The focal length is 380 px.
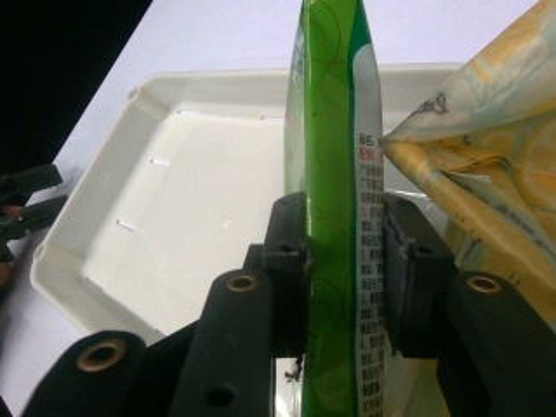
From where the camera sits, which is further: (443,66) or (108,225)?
(108,225)

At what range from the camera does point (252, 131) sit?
306 millimetres

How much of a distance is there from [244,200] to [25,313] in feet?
0.905

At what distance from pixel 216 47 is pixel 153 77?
3.18 inches

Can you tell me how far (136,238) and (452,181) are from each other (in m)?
0.295

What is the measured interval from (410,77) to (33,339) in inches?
15.33

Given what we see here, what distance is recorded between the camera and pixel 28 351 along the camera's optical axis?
358mm

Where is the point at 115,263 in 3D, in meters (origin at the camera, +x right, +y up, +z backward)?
(-0.140, -0.047, -0.336)

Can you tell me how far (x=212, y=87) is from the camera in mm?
321

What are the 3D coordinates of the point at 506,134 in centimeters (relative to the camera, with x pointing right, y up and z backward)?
(8.5, 2.7, -13.4)

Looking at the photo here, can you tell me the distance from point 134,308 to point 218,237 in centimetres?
8.9

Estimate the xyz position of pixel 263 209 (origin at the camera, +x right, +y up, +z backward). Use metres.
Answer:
(-0.010, -0.001, -0.265)

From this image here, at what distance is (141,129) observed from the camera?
37.6 cm

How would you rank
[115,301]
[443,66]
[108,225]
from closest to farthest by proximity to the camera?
1. [443,66]
2. [115,301]
3. [108,225]

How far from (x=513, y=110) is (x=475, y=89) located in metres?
0.011

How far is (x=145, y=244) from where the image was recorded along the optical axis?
32.4 cm

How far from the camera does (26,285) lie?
41.1 cm

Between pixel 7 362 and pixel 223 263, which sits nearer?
pixel 223 263

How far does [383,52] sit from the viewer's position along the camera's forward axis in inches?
10.51

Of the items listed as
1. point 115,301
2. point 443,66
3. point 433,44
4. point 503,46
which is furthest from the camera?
point 115,301

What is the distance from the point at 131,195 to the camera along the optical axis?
365 millimetres

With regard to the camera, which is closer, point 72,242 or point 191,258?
point 191,258

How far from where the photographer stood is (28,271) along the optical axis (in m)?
0.422
